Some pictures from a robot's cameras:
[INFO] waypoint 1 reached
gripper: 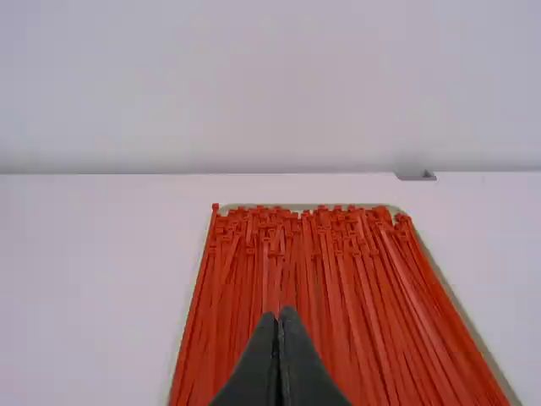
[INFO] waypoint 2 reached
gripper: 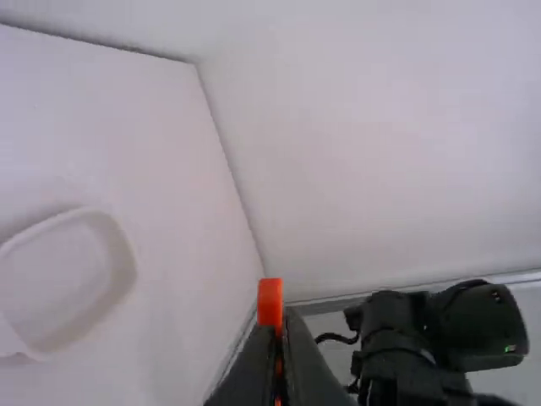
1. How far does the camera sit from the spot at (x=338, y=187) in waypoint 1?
The camera sees the spot at (x=338, y=187) in waypoint 1 at a depth of 528 mm.
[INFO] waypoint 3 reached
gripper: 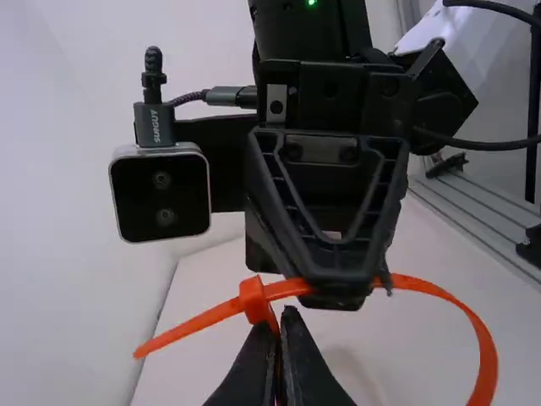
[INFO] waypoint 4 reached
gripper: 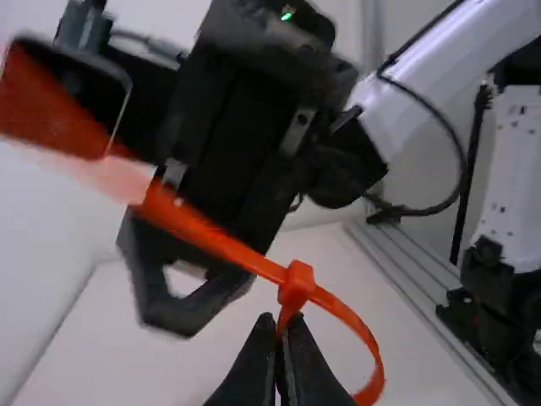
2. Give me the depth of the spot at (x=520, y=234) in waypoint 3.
From where the picture was taken, the spot at (x=520, y=234) in waypoint 3 is about 555 mm away.
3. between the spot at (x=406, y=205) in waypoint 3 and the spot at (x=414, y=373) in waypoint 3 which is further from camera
Comparing the spot at (x=406, y=205) in waypoint 3 with the spot at (x=414, y=373) in waypoint 3, the object at greater depth is the spot at (x=406, y=205) in waypoint 3.
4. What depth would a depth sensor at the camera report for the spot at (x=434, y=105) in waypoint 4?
The spot at (x=434, y=105) in waypoint 4 lies at roughly 267 mm from the camera.
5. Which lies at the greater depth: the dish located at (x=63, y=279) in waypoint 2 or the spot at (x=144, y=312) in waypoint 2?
Between the dish located at (x=63, y=279) in waypoint 2 and the spot at (x=144, y=312) in waypoint 2, the object deeper in the scene is the spot at (x=144, y=312) in waypoint 2.
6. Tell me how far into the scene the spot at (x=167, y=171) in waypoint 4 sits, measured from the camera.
The distance from the camera to the spot at (x=167, y=171) in waypoint 4 is 160 mm.
